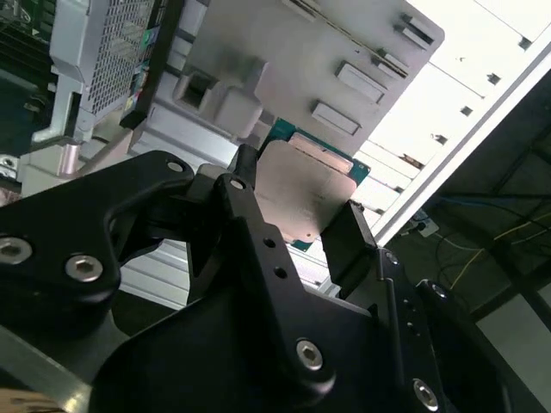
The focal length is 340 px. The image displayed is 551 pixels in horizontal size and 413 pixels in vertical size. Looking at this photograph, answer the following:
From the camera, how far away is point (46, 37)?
1.113 feet

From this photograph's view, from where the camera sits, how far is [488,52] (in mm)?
351

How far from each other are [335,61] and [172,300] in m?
0.451

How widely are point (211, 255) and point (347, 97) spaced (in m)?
0.318

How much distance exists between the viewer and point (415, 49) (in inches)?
13.49

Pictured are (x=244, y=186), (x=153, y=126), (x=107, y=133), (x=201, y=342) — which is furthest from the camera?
(x=153, y=126)

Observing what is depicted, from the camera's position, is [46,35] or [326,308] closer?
[326,308]

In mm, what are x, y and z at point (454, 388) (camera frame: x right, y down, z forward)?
(50, 51, 94)

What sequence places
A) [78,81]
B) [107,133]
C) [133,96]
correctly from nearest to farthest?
[78,81]
[107,133]
[133,96]

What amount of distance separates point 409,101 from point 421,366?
35.9 centimetres

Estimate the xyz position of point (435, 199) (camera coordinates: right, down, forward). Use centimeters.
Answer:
(63.3, -1.9, 133.5)

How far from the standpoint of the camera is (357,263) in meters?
0.133

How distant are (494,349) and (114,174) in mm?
117

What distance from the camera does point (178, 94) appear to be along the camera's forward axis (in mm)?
339

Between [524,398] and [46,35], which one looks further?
[46,35]

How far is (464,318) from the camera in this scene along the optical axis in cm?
10.6

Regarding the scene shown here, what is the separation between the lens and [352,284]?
0.128 metres

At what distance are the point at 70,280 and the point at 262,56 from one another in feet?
1.114

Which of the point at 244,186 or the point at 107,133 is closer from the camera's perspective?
the point at 244,186

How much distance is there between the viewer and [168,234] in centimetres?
10.6

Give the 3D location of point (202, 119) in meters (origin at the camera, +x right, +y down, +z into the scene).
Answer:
(-0.083, -0.099, 0.396)

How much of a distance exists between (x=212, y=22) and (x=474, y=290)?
1785 mm

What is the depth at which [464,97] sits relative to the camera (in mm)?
376
